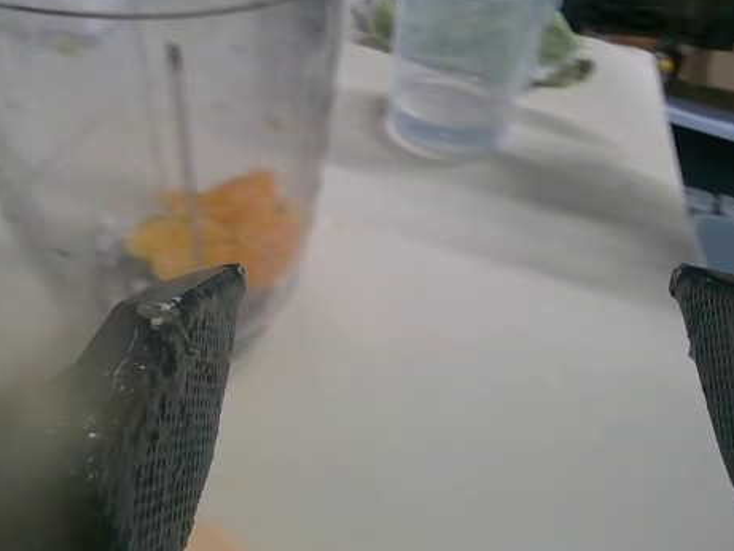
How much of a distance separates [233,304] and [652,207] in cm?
35.7

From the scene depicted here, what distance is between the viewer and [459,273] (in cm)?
32.2

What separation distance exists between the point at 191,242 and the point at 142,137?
4.7 centimetres

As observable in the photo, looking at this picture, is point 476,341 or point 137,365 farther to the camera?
point 476,341

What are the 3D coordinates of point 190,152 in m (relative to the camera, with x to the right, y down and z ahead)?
(-0.051, -0.036, 0.181)

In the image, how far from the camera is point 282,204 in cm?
22.5

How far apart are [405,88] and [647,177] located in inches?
6.89

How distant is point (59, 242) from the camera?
204 mm

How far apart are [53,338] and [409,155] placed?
23.2 centimetres

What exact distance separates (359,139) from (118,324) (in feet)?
1.16

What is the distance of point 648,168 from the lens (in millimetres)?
422

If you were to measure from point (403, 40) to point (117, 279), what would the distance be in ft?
0.83

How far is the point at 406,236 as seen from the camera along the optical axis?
0.34 m

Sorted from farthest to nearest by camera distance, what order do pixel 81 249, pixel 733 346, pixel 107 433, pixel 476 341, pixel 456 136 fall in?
pixel 456 136 → pixel 476 341 → pixel 81 249 → pixel 733 346 → pixel 107 433

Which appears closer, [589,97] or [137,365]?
[137,365]

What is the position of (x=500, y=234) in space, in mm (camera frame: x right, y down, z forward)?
(75, -23, 350)

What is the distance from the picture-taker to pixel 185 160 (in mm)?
183

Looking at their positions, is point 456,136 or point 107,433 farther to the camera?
point 456,136

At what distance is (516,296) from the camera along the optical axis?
313 mm

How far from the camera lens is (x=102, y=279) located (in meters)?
0.22

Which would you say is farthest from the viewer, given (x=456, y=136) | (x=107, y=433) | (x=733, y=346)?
(x=456, y=136)

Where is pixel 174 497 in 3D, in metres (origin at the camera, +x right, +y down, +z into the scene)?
(-0.021, 0.024, 0.071)

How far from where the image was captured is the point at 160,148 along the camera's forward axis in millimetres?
176
